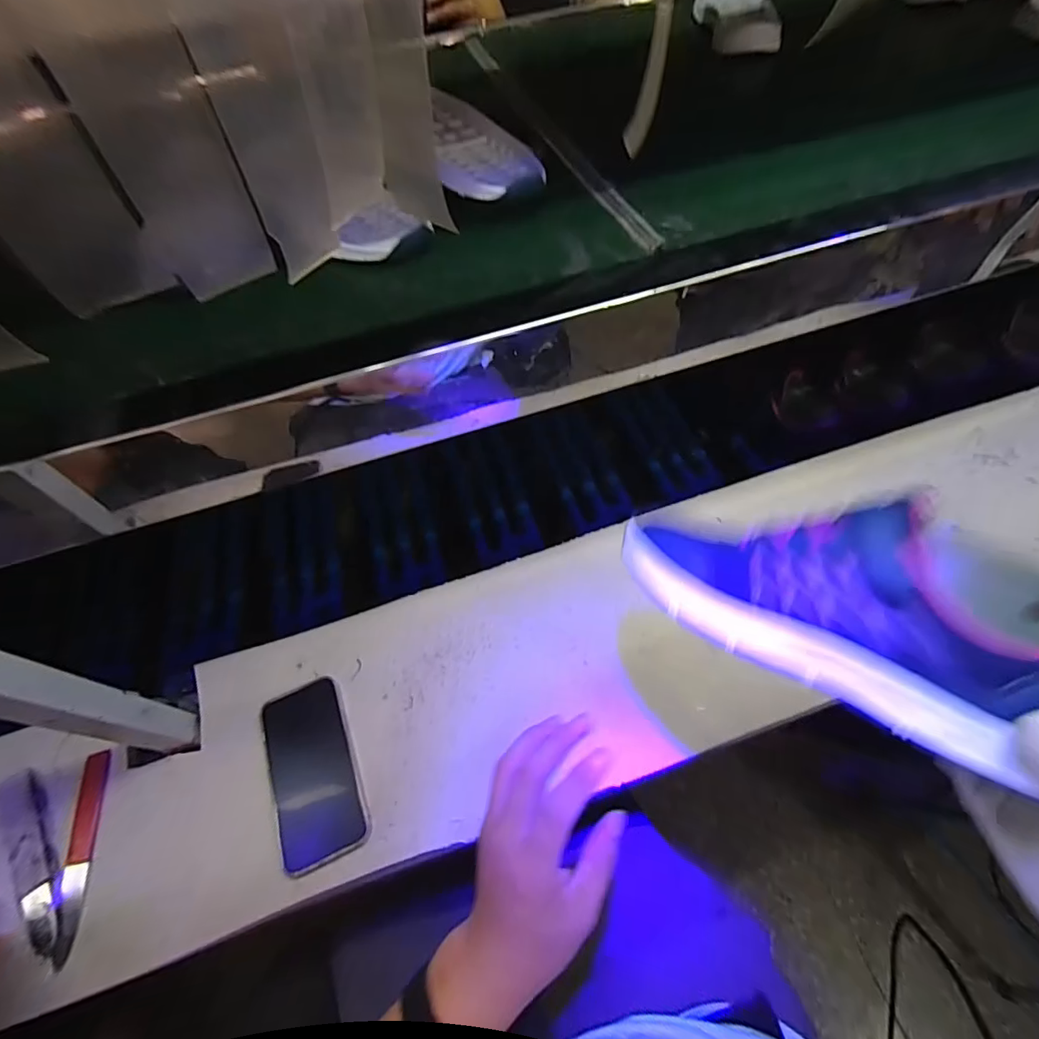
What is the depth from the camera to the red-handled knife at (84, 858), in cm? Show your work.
Edges: (99, 751), (57, 970)
True size across the view ≈ 20.9 cm
Size in pixels = √((99 - 57)² + (970 - 751)²) = 223 px
Focal length ≈ 490 px
Distance = focal length · true size / size in pixels = 490 · 20.9 / 223 = 45.9 cm
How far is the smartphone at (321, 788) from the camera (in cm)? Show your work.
Edges: (293, 690), (328, 863)
True size across the view ≈ 17.3 cm
Size in pixels = √((328 - 293)² + (863 - 690)²) = 177 px
Distance = focal length · true size / size in pixels = 490 · 17.3 / 177 = 47.9 cm
